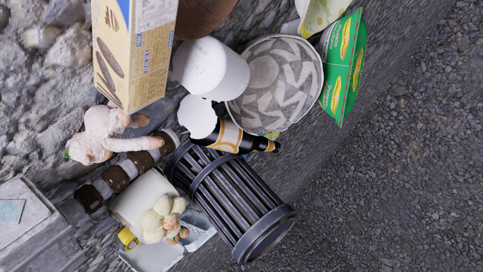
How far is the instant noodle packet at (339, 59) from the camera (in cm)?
68.7
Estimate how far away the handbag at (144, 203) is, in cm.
63.6
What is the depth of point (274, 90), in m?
0.554
